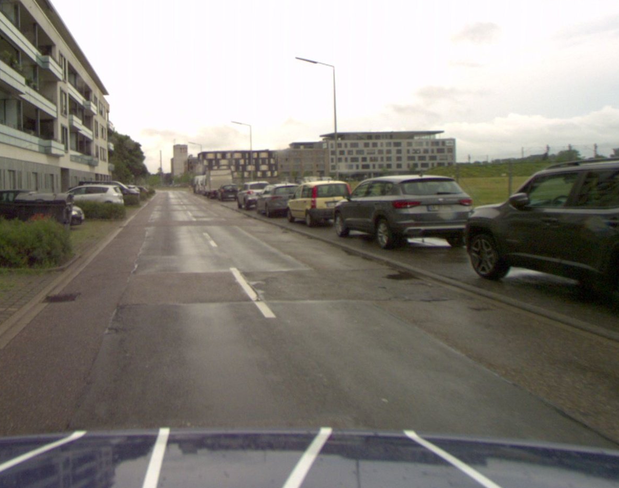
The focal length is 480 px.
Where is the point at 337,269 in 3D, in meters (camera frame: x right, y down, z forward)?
(0.39, 0.47, 9.87)

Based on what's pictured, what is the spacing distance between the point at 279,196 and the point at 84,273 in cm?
1299

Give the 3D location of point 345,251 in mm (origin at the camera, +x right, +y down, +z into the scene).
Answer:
(644, 156, 12148)

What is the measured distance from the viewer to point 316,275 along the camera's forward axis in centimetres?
915

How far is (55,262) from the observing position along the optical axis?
842 cm

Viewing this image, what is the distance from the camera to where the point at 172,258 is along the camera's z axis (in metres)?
10.5

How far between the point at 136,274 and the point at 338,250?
5.42 meters

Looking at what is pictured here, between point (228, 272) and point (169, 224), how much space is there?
1136cm

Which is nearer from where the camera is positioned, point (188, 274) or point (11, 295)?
point (11, 295)

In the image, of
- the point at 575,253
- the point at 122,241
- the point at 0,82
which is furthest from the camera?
the point at 0,82

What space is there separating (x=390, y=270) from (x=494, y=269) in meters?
2.08

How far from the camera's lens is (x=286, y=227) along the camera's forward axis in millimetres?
18219

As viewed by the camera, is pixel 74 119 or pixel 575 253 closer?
pixel 575 253

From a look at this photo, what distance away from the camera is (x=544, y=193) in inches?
292

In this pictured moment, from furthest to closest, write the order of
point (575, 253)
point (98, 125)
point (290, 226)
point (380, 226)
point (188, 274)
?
point (98, 125) → point (290, 226) → point (380, 226) → point (188, 274) → point (575, 253)

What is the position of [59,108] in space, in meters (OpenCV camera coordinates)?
(-22.63, -12.17, 38.43)

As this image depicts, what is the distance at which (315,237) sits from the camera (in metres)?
14.8

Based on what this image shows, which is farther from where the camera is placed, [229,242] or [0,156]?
[0,156]

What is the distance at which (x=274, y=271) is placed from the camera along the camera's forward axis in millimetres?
9430

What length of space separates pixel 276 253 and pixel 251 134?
155 feet

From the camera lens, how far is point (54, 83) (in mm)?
38031

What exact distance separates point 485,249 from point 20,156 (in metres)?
29.2

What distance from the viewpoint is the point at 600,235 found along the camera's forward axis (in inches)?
249
